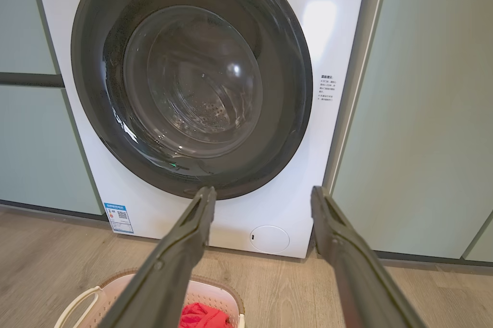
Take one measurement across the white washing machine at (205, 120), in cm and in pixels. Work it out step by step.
True size ≈ 60.9 cm
Edge pixels: (75, 120), (336, 120)
Apparent size = 336 − 75 = 261 px
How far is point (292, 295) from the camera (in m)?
0.625
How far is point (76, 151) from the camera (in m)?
0.620
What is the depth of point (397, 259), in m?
0.695
